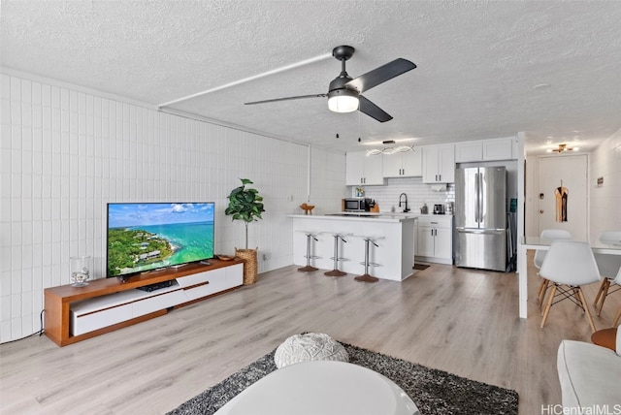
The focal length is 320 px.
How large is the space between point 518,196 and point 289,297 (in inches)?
162

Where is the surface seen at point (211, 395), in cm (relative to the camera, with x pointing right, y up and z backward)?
(-63, -120, -206)

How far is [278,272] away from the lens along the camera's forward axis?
5.49 metres

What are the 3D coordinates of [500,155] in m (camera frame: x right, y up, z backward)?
(3.41, 0.93, -5.80)

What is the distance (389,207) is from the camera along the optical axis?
7.46 metres

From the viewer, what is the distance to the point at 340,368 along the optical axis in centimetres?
146

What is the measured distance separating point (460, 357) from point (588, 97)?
3.10 meters

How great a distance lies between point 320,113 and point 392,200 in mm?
3792

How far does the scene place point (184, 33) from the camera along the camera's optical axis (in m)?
2.23

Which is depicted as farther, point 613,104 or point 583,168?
point 583,168

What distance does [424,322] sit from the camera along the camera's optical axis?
3.31m

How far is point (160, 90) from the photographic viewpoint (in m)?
3.38

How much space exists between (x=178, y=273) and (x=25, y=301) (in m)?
1.33

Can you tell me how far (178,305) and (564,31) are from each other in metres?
4.26

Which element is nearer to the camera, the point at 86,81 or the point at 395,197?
the point at 86,81

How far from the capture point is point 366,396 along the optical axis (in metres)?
1.25

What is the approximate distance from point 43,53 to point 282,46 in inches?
75.1

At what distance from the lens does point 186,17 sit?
6.70 ft

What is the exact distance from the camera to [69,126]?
323 cm

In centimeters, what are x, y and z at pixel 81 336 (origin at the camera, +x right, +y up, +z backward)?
(-203, -115, -287)

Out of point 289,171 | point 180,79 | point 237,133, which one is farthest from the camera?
point 289,171

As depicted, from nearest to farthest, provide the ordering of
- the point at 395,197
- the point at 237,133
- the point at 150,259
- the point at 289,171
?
the point at 150,259 → the point at 237,133 → the point at 289,171 → the point at 395,197

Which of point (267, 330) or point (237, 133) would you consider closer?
point (267, 330)
